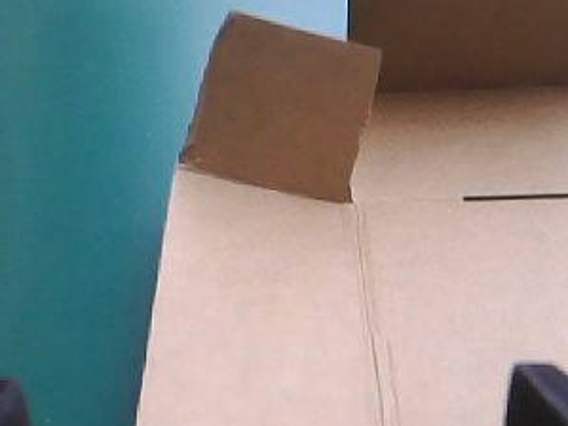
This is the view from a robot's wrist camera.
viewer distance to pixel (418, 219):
50.0 centimetres.
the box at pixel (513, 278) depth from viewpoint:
46.3 centimetres.
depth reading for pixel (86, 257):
48.6 centimetres.
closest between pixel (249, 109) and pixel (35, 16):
Pixel (249, 109).
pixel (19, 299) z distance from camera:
46.2 centimetres.
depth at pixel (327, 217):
50.4 centimetres.
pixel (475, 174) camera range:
53.0 centimetres.
